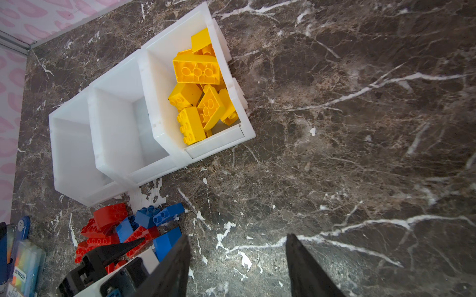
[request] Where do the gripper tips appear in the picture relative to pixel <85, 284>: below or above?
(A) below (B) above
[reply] B
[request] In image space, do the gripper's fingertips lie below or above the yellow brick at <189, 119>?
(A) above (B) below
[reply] B
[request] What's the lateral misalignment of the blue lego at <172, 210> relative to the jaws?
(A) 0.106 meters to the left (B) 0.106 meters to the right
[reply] A
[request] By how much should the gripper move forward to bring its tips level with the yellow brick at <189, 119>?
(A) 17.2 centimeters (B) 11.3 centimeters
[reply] A
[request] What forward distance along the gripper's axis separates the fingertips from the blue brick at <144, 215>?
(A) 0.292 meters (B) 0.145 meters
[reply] B
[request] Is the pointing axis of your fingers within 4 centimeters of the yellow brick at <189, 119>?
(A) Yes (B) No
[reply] B
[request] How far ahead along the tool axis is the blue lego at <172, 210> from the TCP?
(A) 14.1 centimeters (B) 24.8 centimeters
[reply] A
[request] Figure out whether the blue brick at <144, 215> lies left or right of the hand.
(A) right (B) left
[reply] B
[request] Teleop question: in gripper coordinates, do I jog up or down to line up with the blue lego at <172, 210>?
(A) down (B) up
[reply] A
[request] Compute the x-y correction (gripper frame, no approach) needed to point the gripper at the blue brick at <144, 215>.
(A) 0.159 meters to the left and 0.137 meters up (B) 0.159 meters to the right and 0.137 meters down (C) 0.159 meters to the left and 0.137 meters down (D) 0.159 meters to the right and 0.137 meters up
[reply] C
